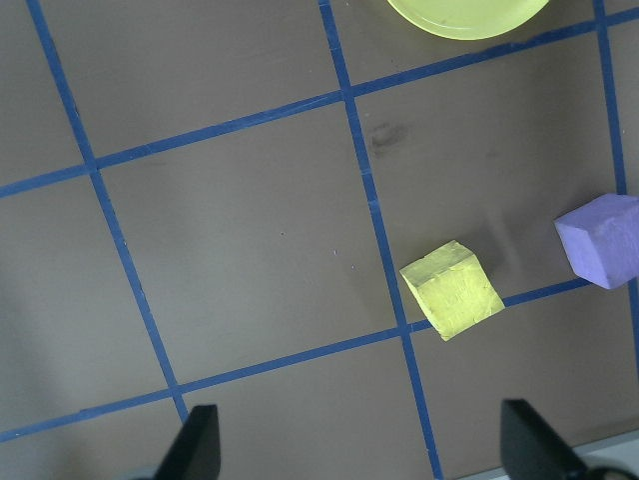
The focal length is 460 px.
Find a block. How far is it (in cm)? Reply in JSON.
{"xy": [449, 284], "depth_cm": 40.1}
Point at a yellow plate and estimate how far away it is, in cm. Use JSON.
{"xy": [451, 19], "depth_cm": 39.9}
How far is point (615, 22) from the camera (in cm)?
41.3
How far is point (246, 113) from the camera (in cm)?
41.9
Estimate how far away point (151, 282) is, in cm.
45.3
